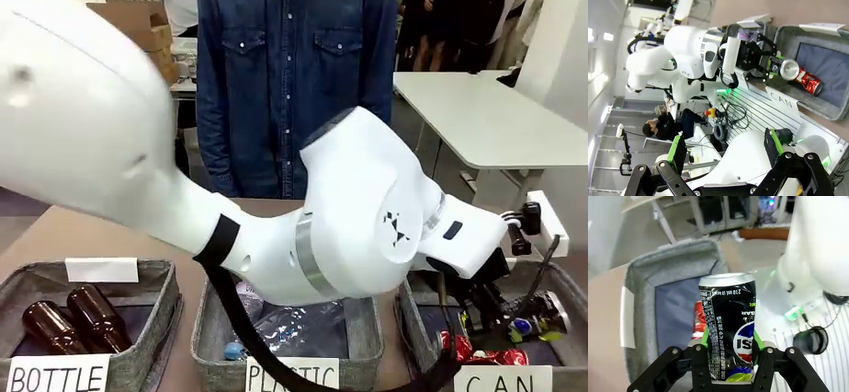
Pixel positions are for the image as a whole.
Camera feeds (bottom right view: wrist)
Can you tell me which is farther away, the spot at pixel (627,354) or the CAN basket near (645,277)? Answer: the CAN basket near (645,277)
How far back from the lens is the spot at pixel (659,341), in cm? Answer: 32.0 cm
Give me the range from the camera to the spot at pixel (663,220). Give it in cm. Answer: 115.9 cm
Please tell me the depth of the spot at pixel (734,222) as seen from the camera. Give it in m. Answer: 1.356 m
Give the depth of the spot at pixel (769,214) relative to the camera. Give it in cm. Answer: 138.4 cm
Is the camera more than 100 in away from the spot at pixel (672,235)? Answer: nope
